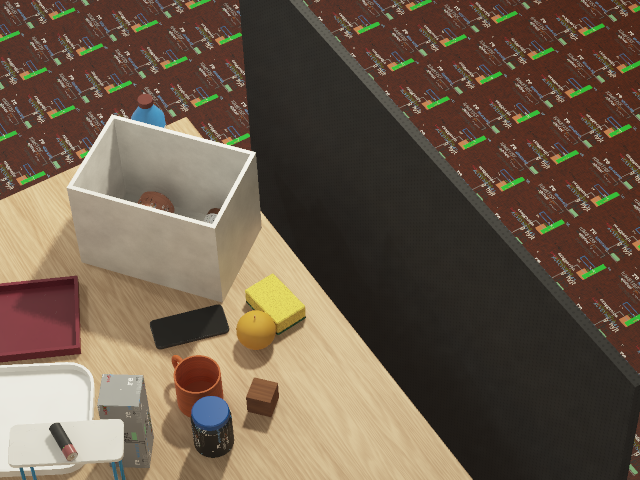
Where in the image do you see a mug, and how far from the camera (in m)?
[195,380], 3.387 m

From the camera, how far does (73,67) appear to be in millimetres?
5175

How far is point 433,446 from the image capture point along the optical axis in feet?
10.794

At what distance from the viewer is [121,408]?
3.135 meters

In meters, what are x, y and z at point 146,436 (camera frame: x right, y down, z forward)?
(-0.305, 0.346, 3.227)

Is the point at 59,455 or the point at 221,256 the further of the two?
the point at 221,256

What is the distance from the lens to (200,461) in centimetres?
328.3

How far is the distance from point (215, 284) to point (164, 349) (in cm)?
15.7

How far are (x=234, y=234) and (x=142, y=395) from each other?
1.429 feet

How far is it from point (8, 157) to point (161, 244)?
1628mm

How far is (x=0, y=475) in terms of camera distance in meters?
3.268

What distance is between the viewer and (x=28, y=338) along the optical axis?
346.6 centimetres

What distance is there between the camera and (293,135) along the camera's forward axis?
12.331 feet

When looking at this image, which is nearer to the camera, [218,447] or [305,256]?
[218,447]

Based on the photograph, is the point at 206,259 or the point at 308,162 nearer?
the point at 206,259

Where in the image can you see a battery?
(63, 441)

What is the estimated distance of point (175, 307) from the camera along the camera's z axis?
3.509 metres

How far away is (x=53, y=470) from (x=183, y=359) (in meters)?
0.305

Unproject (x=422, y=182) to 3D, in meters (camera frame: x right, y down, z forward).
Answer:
(0.183, -0.102, 3.267)
